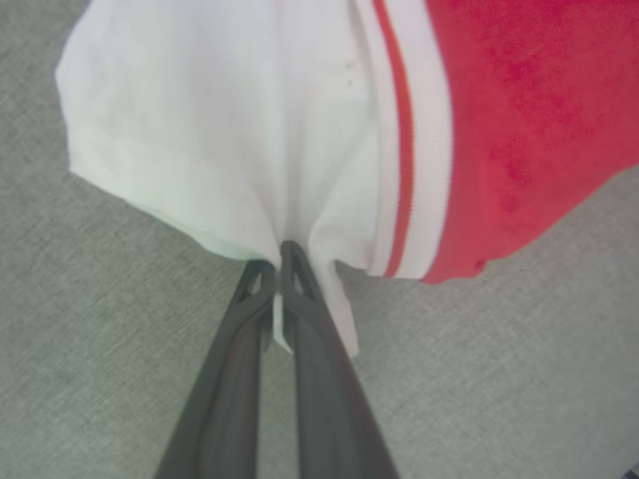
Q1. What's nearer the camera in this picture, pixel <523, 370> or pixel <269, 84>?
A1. pixel <269, 84>

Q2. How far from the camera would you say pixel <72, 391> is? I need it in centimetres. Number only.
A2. 11.2

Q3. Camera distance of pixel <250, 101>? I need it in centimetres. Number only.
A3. 9.6

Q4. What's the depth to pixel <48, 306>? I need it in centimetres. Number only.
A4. 10.5

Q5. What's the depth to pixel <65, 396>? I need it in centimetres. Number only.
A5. 11.1

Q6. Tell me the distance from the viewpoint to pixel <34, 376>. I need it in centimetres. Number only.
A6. 10.9

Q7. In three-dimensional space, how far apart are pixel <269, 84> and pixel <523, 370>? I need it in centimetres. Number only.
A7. 14.9

